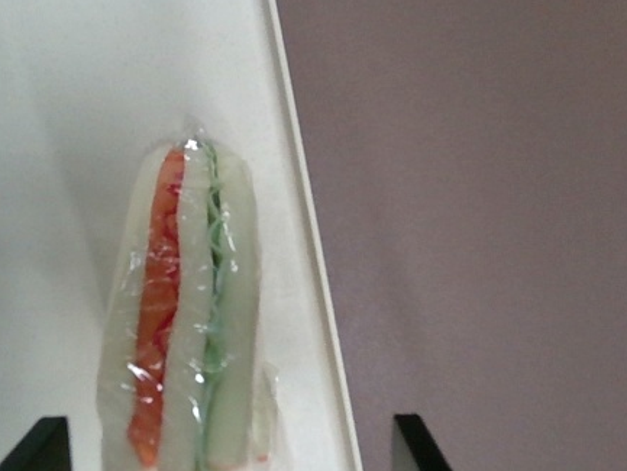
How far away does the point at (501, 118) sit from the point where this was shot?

It's roughly 28.5 centimetres from the lens.

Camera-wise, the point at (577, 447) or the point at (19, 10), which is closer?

The closer one is the point at (19, 10).

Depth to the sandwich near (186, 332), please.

About 18.1 centimetres from the camera.

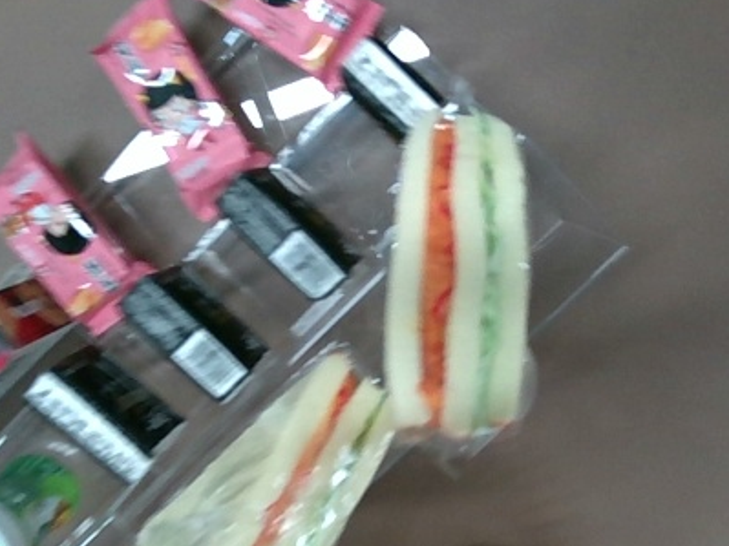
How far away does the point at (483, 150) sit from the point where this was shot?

It's roughly 29.9 centimetres from the lens.

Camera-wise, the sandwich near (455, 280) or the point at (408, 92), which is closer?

The closer one is the sandwich near (455, 280).

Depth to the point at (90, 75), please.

About 49.0 centimetres from the camera.

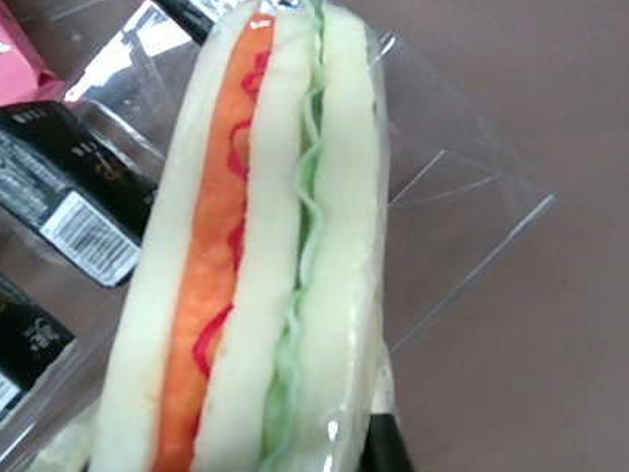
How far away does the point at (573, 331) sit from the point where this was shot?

It's roughly 36.4 centimetres from the lens.

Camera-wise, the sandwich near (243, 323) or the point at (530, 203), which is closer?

The closer one is the sandwich near (243, 323).

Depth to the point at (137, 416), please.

About 11.3 centimetres from the camera.

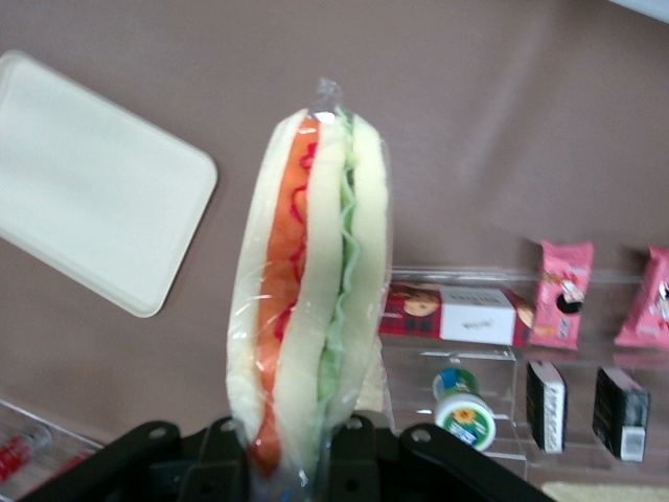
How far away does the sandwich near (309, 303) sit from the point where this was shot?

It's roughly 12.2 centimetres from the lens.

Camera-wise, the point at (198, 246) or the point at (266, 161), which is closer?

The closer one is the point at (266, 161).

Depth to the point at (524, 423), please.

About 49.5 centimetres from the camera.

